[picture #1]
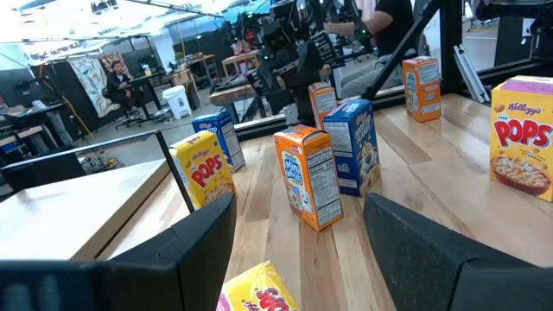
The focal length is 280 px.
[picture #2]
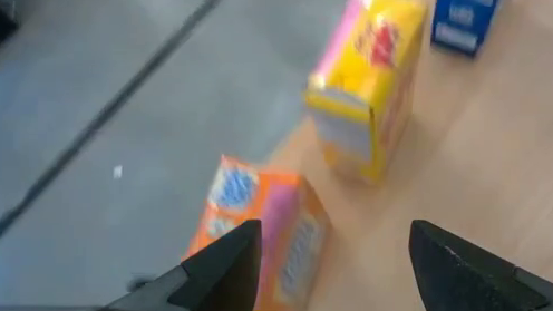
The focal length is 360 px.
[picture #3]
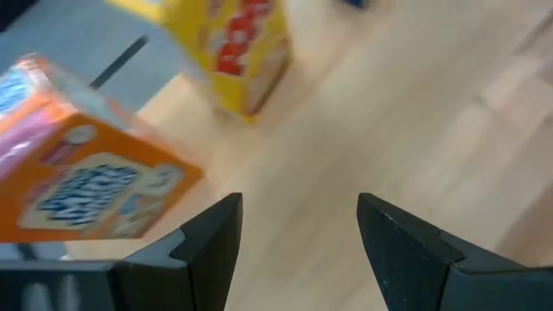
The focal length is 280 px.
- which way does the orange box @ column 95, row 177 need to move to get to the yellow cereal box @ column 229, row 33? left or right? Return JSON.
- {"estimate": "right"}
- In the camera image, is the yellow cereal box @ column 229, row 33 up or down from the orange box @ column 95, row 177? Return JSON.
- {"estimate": "up"}
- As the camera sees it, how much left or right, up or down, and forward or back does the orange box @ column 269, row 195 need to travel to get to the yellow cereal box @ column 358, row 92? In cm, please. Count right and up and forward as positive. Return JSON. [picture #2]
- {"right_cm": 4.1, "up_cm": 4.8, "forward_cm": 0.7}
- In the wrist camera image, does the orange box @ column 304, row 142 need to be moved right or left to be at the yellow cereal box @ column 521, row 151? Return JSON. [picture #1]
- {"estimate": "right"}
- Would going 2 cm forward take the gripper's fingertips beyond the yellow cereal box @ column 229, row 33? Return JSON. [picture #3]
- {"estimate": false}
